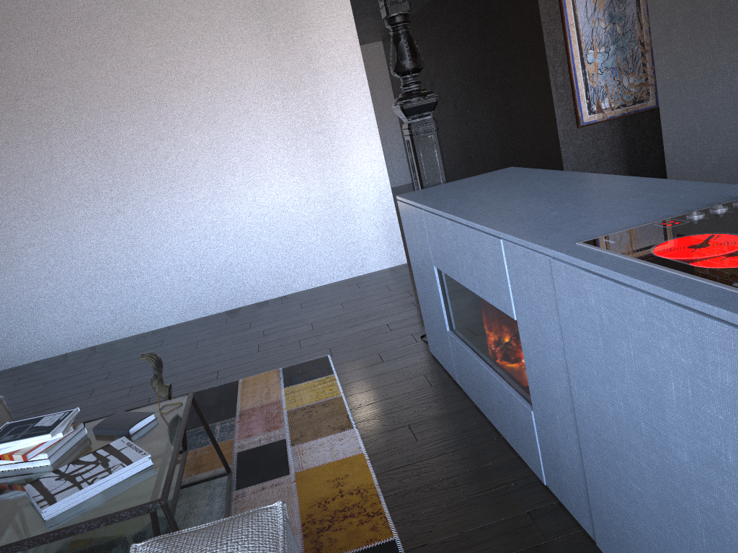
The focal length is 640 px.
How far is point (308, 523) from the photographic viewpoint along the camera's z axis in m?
2.10

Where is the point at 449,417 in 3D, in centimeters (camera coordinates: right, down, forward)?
(33, 56, 261)

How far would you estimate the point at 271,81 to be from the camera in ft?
16.2

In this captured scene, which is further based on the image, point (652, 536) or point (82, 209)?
point (82, 209)

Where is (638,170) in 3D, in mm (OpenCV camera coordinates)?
(2368, -969, 5608)

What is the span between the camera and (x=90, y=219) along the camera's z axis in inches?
193

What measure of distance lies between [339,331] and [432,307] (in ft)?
3.88

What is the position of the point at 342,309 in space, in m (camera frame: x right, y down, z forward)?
(-0.18, 0.21, 4.48)

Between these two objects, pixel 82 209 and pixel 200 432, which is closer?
pixel 200 432

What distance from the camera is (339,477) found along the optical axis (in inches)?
92.1

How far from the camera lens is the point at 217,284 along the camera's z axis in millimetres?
5172

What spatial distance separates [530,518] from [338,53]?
4.01m

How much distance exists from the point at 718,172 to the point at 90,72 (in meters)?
4.46

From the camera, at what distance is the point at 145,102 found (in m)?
4.80

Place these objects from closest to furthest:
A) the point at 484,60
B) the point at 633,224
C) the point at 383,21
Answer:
1. the point at 633,224
2. the point at 484,60
3. the point at 383,21

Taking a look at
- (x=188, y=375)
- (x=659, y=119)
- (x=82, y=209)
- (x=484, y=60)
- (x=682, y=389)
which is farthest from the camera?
(x=484, y=60)

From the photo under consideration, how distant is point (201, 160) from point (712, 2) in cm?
364

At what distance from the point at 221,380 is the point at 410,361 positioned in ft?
3.69

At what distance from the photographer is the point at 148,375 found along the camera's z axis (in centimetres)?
404

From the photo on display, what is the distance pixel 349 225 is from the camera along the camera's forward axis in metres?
5.26

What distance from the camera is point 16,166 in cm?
474

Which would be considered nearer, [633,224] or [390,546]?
[633,224]

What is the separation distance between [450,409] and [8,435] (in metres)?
1.63
